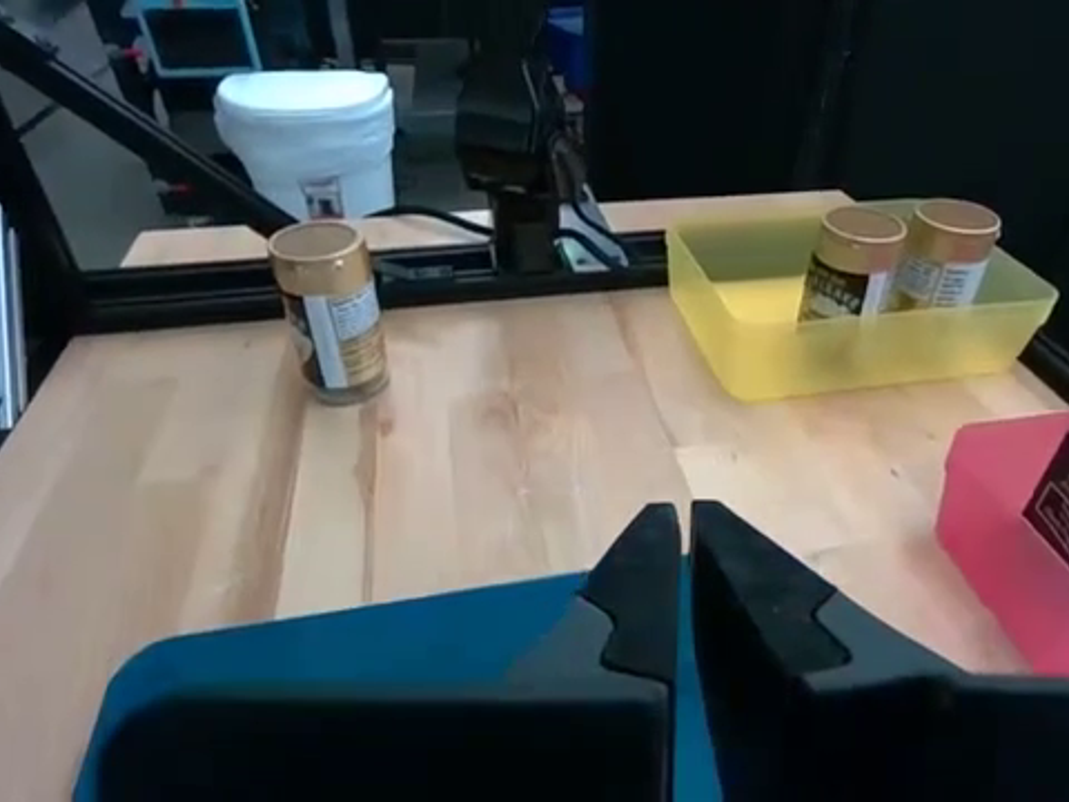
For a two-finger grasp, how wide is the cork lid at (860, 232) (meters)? 0.054
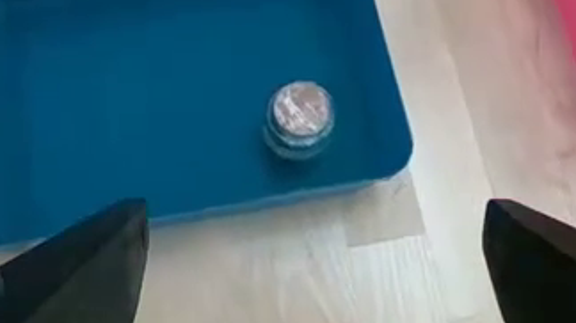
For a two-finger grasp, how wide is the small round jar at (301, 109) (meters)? 0.035
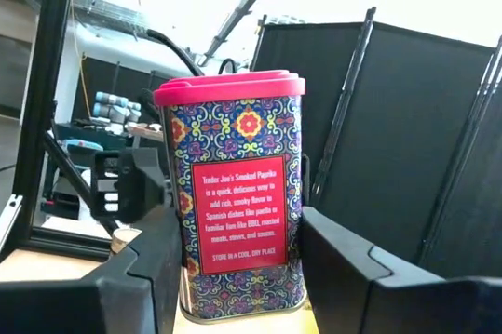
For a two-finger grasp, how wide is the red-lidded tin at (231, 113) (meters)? 0.039
